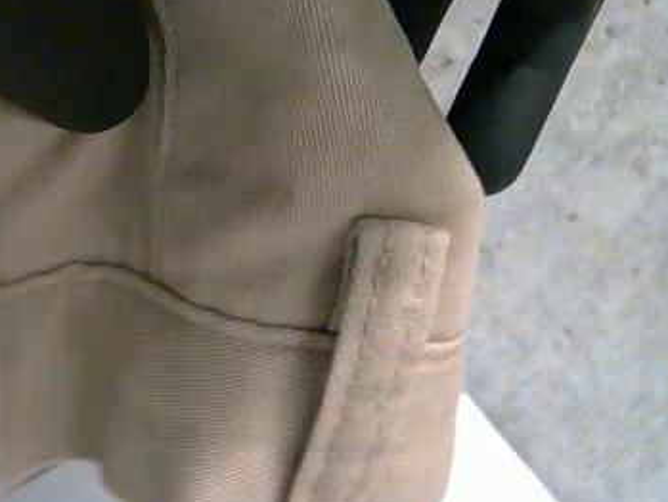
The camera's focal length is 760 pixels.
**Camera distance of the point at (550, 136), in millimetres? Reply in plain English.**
Roughly 534 mm from the viewpoint.

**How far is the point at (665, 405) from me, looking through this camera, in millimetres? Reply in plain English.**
Close to 533 mm.

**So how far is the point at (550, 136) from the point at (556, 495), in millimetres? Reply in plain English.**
Around 250 mm, point to point.

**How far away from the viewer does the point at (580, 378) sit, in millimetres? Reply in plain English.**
Approximately 549 mm.

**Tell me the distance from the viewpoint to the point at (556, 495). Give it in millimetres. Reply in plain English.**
Roughly 566 mm.

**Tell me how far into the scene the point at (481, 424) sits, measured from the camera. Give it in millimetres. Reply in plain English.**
Approximately 559 mm.

